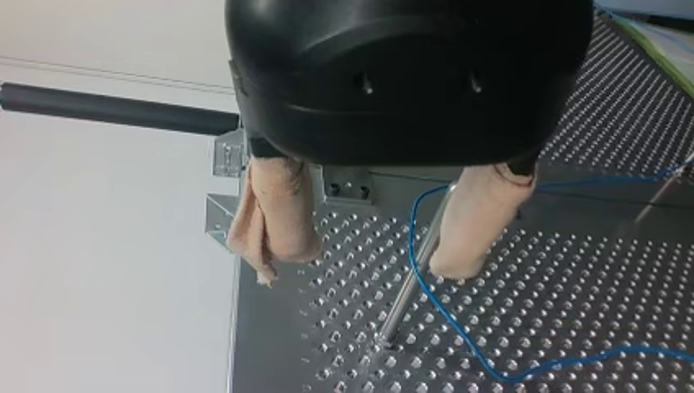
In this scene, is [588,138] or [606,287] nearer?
[606,287]

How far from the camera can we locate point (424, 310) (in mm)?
411

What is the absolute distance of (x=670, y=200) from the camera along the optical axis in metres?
0.632

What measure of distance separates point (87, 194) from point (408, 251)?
0.945 ft

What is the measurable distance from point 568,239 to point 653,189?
0.208m

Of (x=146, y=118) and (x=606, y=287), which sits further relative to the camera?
(x=146, y=118)

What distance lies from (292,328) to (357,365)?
5.5 centimetres

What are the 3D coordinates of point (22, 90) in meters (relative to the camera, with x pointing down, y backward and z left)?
(-0.129, -0.530, 0.352)

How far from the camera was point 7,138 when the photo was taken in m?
0.469

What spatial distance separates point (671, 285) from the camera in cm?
50.9

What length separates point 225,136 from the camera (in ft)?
1.739

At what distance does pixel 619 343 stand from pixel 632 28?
0.973 meters

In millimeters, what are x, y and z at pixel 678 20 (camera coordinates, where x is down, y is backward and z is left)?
(-485, -1255, -824)

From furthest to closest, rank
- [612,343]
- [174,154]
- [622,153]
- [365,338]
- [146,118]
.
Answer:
[622,153] > [146,118] > [174,154] > [612,343] > [365,338]

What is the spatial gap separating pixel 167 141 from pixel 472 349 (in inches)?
14.49

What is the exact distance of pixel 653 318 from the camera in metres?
0.471

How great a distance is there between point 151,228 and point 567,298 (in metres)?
0.376

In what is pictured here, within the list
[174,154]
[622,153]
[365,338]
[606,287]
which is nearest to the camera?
[365,338]

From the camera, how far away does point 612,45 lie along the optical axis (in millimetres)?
1022

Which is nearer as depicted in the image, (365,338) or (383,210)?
(365,338)

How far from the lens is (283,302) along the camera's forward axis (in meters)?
0.385

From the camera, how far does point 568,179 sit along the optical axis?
2.001 ft

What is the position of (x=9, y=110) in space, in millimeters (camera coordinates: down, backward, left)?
(-108, -527, 364)
